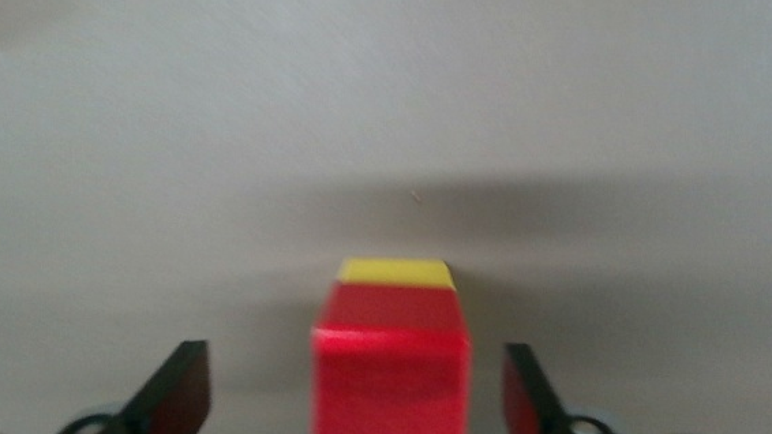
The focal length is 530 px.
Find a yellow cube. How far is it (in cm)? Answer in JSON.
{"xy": [397, 272], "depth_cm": 22.9}
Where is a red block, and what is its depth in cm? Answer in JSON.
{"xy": [392, 391], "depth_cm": 16.3}
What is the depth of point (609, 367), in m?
0.25
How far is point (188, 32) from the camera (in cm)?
24.3
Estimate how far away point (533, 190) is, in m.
0.24
